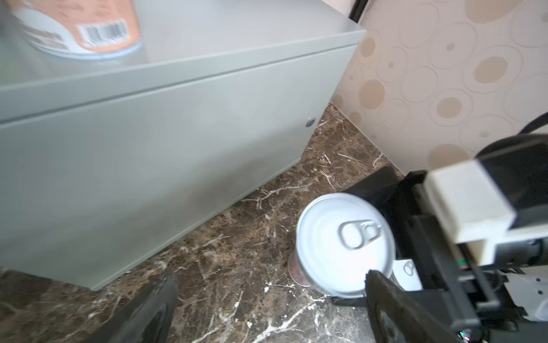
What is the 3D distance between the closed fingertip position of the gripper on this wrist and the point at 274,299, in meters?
0.354

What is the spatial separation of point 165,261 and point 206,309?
120mm

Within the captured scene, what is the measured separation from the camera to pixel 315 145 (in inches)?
26.26

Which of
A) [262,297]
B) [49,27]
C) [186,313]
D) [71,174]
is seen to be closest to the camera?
[49,27]

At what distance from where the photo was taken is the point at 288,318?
37.8cm

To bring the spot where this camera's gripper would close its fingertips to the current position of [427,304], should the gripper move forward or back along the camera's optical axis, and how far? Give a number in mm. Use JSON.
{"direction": "forward", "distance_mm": 38}

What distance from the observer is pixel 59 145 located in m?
0.149

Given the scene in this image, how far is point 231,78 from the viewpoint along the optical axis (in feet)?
0.699

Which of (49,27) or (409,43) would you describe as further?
(409,43)

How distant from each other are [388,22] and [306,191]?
0.600 m

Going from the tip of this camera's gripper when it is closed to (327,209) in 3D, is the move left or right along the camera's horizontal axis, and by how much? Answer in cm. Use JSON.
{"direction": "right", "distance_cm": 5.0}

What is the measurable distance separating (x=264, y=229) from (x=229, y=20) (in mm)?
383

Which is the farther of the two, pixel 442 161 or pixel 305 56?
pixel 442 161

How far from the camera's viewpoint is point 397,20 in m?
0.617

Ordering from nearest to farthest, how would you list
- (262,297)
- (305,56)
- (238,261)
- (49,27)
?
1. (49,27)
2. (305,56)
3. (262,297)
4. (238,261)

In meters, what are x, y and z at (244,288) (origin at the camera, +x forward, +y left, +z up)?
(0.389, 0.055, -0.223)

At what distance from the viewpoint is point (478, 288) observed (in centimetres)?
13.2

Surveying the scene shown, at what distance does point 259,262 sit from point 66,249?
1.014ft

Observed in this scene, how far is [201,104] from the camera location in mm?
210

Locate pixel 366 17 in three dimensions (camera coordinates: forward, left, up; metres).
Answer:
(0.685, -0.342, 0.516)

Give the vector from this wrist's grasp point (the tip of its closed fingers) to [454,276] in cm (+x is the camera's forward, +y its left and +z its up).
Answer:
(3.8, -12.8, -1.7)

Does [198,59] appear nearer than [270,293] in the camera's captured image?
Yes

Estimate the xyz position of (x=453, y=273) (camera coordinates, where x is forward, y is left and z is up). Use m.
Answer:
(0.133, -0.127, -0.067)

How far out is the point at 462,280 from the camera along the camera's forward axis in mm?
133

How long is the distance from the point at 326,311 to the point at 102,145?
0.457 m

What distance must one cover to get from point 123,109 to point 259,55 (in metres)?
0.144

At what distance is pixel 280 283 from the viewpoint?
40.8 centimetres
